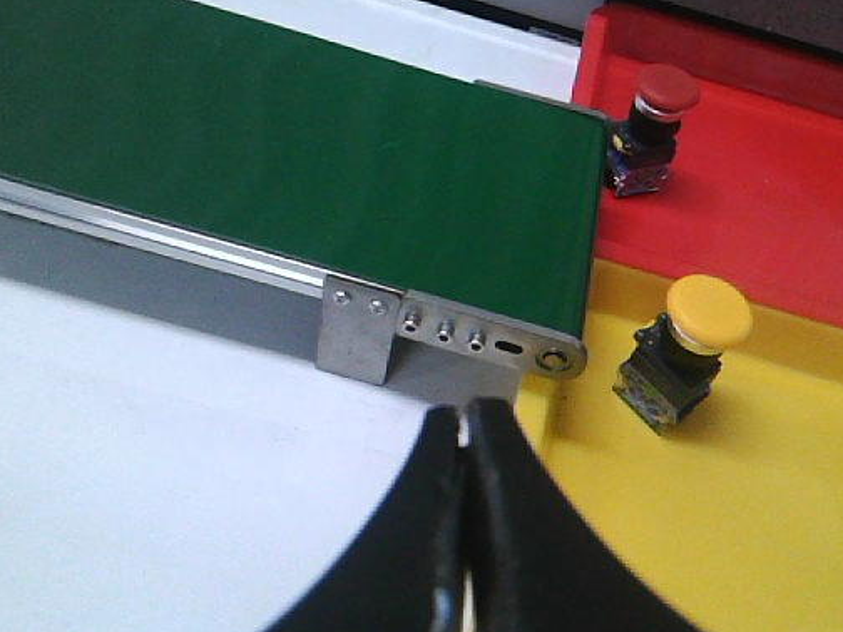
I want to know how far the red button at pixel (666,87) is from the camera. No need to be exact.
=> The camera is separated from the red button at pixel (666,87) by 46 centimeters.
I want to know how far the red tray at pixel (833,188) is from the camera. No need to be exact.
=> The camera is separated from the red tray at pixel (833,188) by 55 centimeters.
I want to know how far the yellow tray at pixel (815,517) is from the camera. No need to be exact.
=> The camera is separated from the yellow tray at pixel (815,517) by 38 centimeters.
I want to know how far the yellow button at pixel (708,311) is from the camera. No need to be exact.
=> The camera is separated from the yellow button at pixel (708,311) by 35 centimeters.
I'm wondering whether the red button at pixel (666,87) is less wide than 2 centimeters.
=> No.
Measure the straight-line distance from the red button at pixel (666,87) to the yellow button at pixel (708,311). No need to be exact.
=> The Euclidean distance from the red button at pixel (666,87) to the yellow button at pixel (708,311) measures 16 centimeters.
